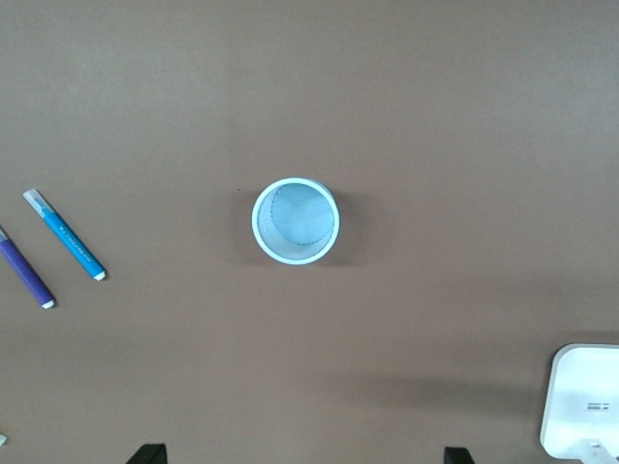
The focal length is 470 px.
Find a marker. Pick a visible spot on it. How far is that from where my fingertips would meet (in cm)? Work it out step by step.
Where the fingertips would meet: pixel (311, 458), depth ≈ 16.4 cm
Marker: pixel (55, 222), depth ≈ 57.4 cm
Ahead = object depth − fingertip depth = 57.4 − 16.4 = 41.0 cm
Right of the fingertips ≈ -34.4 cm
Down from the fingertips ≈ -14.1 cm
Straight-line distance = √(ahead² + right² + down²) = √(41.0² + (-34.4)² + (-14.1)²) = 55.3 cm
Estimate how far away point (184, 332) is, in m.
0.619
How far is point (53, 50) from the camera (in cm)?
52.8
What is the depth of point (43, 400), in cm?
64.7
